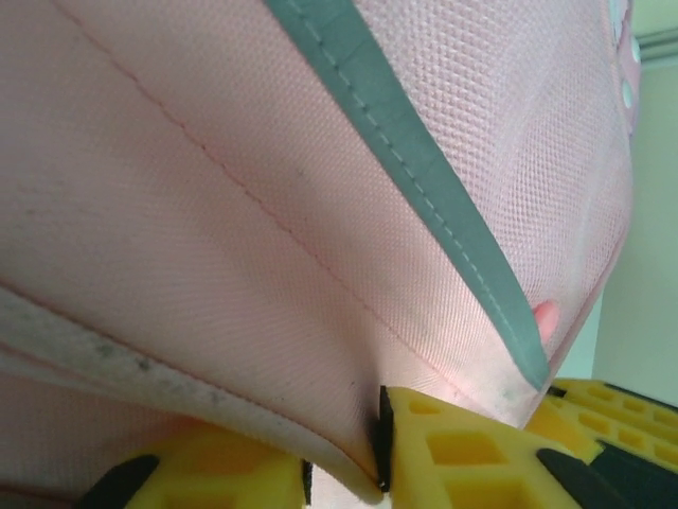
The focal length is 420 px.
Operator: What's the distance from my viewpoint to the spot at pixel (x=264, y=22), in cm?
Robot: 6.4
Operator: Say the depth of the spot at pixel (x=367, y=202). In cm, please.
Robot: 8.6
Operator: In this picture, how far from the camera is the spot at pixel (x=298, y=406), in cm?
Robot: 7.3
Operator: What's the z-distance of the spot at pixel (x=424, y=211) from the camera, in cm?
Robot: 9.4
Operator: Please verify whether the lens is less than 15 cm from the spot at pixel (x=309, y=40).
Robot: Yes.
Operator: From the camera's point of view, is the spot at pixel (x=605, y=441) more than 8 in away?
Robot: No.
